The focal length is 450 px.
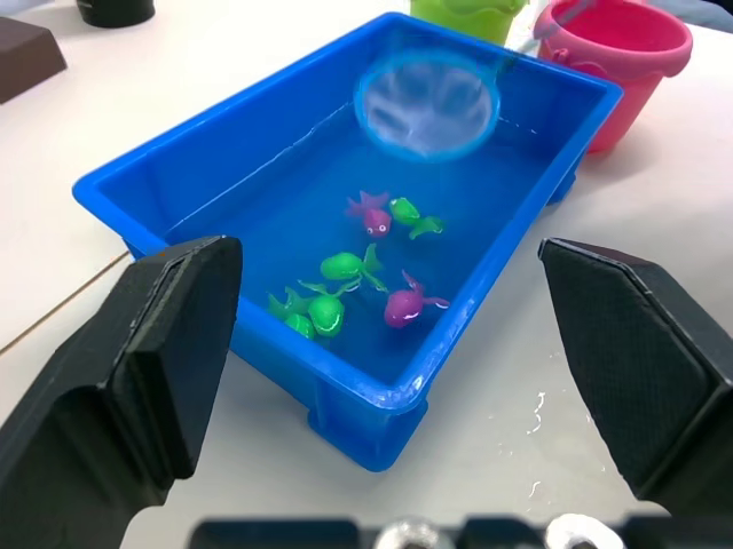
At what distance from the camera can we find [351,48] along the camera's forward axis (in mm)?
327

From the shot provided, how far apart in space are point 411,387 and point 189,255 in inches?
4.29

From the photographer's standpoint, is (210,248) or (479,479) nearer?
(210,248)

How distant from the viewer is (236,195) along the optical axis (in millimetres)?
297

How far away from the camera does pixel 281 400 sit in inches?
8.90

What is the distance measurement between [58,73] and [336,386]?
18.23 inches

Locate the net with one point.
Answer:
(430, 109)

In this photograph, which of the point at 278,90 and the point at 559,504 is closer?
the point at 559,504

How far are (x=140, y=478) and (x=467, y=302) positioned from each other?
0.148 meters

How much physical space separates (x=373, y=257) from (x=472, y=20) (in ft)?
0.800

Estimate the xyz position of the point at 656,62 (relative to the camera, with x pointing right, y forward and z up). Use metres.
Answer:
(0.214, 0.326, 0.155)

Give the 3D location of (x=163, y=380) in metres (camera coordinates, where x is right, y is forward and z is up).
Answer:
(-0.027, 0.059, -0.014)

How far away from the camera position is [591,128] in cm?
28.7

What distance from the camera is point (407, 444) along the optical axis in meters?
0.220

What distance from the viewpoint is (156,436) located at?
63 mm

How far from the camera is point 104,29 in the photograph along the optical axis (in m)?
0.502

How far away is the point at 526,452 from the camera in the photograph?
0.219m

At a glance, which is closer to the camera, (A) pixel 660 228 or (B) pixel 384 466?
(B) pixel 384 466

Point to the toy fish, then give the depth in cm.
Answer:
[343, 267], 25.7 cm
